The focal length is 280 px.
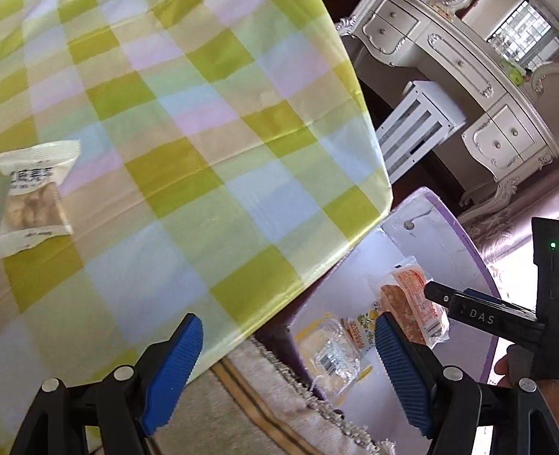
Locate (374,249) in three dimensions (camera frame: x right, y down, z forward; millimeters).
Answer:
(149, 33, 419)

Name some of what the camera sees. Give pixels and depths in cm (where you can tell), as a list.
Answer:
- box (438,235): 38.0 cm
- orange packet (411,307): 26.6 cm
- white dressing table (465,67): 85.3 cm
- white snack packet (33,199)
- white slatted stool (420,126): 98.2 cm
- striped rug (289,434): 11.9 cm

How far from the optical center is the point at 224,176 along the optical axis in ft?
0.670

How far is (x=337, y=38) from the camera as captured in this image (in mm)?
234

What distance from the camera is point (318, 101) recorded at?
258 millimetres

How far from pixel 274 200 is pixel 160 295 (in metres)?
0.108

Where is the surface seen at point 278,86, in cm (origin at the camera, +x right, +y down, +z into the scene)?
(-0.2, -14.4, 26.0)

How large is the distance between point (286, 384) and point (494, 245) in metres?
1.191

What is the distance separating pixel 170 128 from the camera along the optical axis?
0.206 m

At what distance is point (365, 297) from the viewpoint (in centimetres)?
37.0

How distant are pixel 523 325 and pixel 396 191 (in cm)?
125.8

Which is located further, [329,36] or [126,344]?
[329,36]

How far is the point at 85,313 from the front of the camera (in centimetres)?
12.6

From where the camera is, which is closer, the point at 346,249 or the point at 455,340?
the point at 346,249

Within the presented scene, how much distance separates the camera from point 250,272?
0.177m

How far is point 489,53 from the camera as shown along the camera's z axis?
2.871ft

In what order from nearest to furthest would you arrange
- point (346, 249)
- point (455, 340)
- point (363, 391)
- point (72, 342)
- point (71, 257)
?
1. point (72, 342)
2. point (71, 257)
3. point (346, 249)
4. point (363, 391)
5. point (455, 340)

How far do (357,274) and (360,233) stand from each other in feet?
0.552
